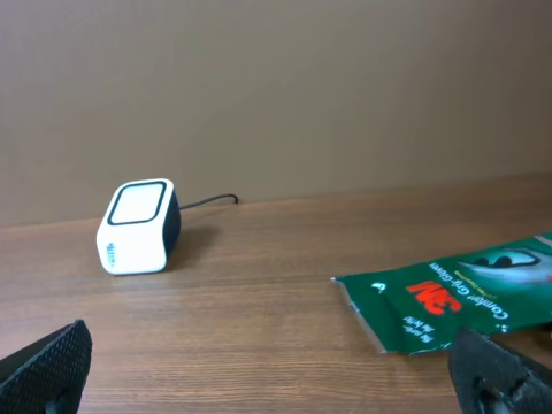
Input: Depth reading at pixel (120, 40) (m)? A rough figure will do.
Output: Around 0.54 m.
Input: Estimate the distance from the camera to pixel (91, 146). Give it in m. A rough figure will do.
Output: Around 0.62 m.
Input: Out of pixel (8, 306) and pixel (175, 355), which one is the farther away?
Output: Pixel (8, 306).
Input: From this vantage point, how far off is pixel (366, 265) (m)? A rough figure will do.
Output: Around 0.44 m.
Input: Of the two, pixel (271, 97) and pixel (94, 306), which is closest to the camera?
Output: Pixel (94, 306).
